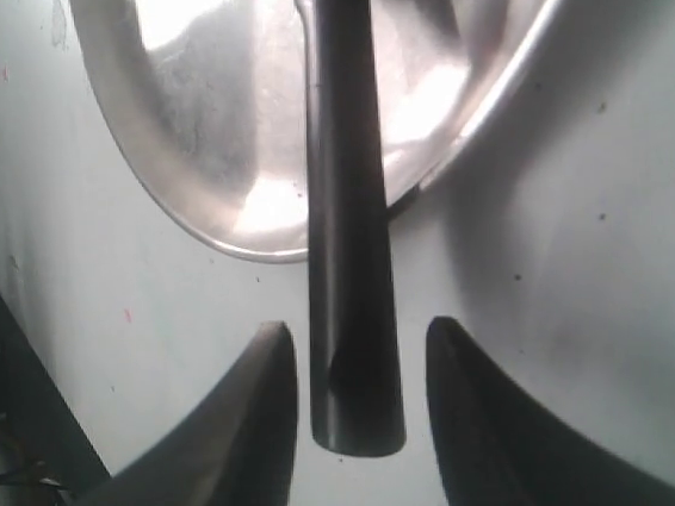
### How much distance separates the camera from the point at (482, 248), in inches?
5.7 in

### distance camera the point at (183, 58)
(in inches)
8.9 in

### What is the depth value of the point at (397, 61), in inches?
5.9 in

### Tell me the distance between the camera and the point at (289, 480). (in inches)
4.6 in

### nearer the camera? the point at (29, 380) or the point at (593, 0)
The point at (593, 0)

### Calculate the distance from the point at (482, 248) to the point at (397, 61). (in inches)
2.1 in

